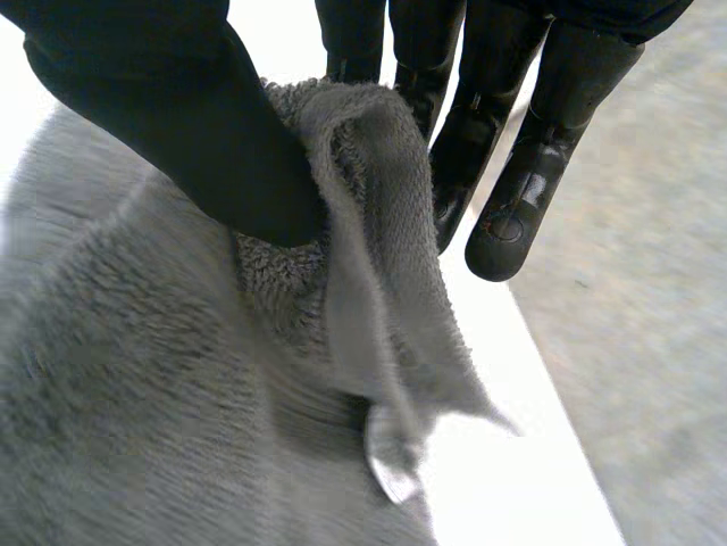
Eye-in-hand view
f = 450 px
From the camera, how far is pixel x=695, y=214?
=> 59.5 centimetres
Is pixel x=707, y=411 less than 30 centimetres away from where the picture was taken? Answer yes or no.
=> no
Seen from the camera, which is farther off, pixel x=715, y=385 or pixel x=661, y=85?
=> pixel x=661, y=85
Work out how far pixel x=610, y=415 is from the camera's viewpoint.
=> 57.9 centimetres
